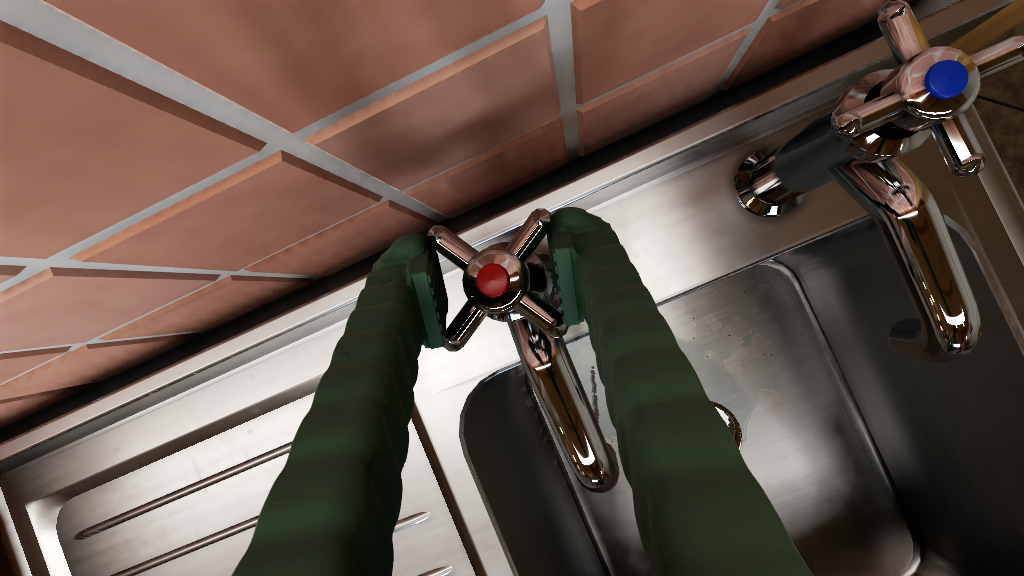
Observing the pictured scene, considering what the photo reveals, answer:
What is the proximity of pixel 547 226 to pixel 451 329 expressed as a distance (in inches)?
2.29

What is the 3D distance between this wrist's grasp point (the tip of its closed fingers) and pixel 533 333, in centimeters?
4.4

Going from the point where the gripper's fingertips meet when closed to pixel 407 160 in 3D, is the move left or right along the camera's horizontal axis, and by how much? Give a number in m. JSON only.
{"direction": "left", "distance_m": 0.039}

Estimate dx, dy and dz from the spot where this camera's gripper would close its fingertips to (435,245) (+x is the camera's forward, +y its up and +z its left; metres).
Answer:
(-0.012, 0.009, 0.025)

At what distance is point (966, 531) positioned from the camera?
20.15 inches

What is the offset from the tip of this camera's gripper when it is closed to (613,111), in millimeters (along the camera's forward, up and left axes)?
(55, 88, -62)

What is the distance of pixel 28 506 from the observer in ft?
1.50

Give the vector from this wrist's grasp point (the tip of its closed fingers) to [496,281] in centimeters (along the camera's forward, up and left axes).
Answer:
(-2.3, -0.6, -0.1)

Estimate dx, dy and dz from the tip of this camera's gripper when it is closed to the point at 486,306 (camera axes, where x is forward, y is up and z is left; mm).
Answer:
(-19, -16, 4)

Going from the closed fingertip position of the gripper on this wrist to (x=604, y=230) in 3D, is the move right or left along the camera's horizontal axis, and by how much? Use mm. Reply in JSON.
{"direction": "right", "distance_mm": 44}

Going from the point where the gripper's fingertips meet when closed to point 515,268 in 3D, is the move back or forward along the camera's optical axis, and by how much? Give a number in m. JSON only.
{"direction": "back", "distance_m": 0.021}

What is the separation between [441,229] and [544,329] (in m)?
0.06

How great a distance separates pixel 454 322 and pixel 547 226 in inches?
2.18

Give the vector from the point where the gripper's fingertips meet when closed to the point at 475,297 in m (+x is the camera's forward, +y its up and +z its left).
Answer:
(-0.019, -0.012, 0.008)

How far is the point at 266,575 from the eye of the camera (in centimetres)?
8.0

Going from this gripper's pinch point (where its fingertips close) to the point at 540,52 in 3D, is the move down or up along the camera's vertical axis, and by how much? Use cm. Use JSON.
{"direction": "up", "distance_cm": 7.5}

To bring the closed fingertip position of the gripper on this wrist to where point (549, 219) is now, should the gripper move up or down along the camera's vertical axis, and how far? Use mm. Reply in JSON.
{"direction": "up", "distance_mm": 20}

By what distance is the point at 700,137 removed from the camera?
1.057 feet

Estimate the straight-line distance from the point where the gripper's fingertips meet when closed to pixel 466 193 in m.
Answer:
0.10

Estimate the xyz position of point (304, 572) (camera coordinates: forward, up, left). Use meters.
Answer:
(0.080, -0.043, 0.031)
